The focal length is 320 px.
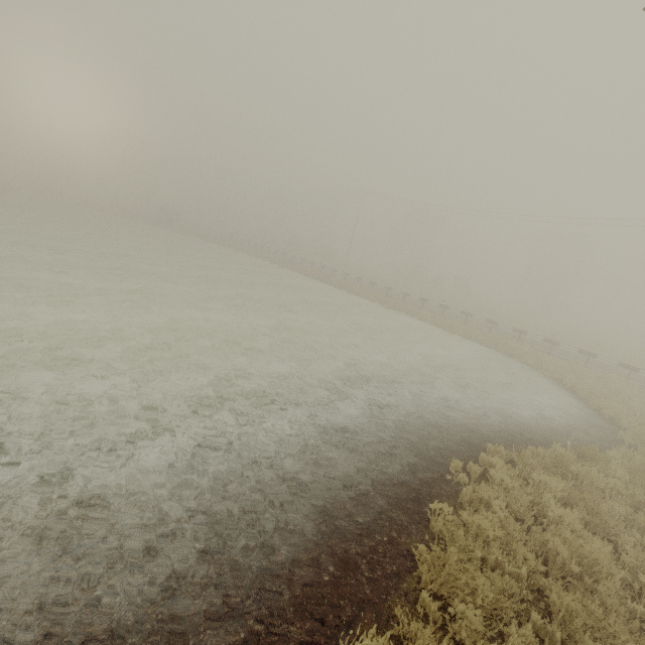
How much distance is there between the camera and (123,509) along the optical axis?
15.7 ft

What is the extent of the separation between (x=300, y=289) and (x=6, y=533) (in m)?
24.3

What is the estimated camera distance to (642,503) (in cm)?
734

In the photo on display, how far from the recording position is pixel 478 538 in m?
5.20

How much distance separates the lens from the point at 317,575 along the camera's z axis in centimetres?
441

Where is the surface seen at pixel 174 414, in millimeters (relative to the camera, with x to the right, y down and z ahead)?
(-3371, 2105, 7363)

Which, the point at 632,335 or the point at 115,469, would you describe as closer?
the point at 115,469

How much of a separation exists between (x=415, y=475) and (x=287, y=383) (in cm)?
460

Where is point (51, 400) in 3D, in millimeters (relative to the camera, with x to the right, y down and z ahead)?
(-5867, 1693, 6992)

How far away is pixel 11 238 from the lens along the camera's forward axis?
22719mm

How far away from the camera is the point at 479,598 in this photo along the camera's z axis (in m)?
4.18

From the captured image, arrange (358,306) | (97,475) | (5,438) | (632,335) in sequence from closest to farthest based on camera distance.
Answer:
(97,475)
(5,438)
(358,306)
(632,335)

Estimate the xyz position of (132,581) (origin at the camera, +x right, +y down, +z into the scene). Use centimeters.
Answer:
(-230, 313, 391)

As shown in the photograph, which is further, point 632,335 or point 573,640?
point 632,335

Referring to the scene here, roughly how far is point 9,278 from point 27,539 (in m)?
15.6

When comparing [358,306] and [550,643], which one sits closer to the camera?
[550,643]

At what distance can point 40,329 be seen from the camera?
10422 millimetres

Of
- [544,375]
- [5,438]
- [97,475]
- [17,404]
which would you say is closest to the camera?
[97,475]

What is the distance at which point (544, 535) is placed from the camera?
5.25 m
